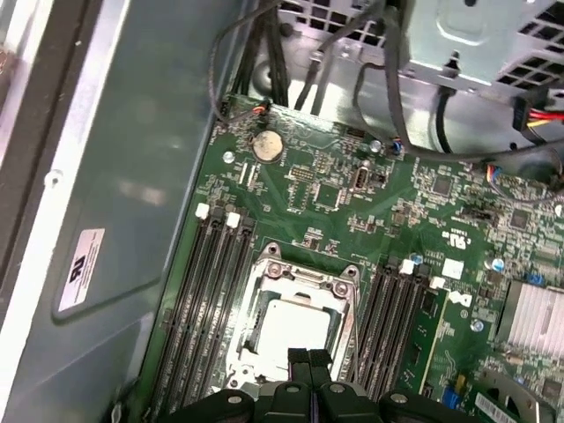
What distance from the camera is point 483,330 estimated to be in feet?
0.776

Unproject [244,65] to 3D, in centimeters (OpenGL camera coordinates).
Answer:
(-2.8, 11.1, -25.6)

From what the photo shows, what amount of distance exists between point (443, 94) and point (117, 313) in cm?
25.1

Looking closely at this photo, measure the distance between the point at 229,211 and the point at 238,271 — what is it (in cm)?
4.1

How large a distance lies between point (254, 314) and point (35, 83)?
18.1 cm

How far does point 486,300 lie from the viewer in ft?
0.779

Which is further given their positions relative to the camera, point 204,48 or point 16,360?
point 204,48

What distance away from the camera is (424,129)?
0.830ft

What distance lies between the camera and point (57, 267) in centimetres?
11.3

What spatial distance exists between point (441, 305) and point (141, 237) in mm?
174

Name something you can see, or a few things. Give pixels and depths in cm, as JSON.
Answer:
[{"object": "cpu", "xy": [284, 327], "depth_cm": 22.8}]

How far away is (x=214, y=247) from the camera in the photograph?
0.768ft

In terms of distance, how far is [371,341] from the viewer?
0.766ft

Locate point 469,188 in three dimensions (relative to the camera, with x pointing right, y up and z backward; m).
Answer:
(0.130, 0.019, -0.240)

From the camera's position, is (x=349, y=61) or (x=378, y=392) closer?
(x=378, y=392)

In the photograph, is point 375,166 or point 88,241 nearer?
point 88,241

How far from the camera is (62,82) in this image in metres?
0.090

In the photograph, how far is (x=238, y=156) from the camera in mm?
240
